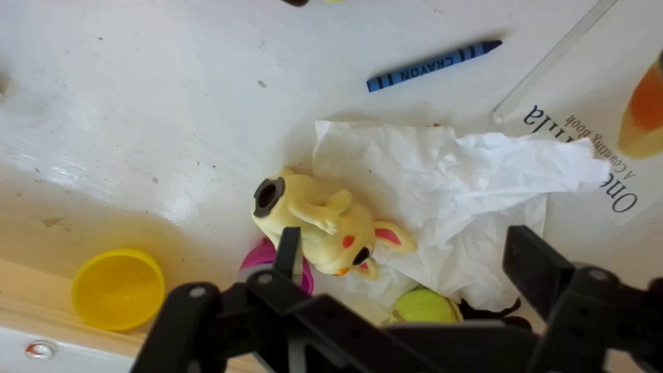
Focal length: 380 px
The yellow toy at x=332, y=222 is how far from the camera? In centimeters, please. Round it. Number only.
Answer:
24
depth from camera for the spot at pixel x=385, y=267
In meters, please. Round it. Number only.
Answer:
0.34
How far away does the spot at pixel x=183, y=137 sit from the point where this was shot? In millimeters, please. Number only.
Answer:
256
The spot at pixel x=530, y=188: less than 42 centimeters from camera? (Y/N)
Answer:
Y.
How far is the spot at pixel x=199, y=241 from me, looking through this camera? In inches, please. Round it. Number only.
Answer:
12
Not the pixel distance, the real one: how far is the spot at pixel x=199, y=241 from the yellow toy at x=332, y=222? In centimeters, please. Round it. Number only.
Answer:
13
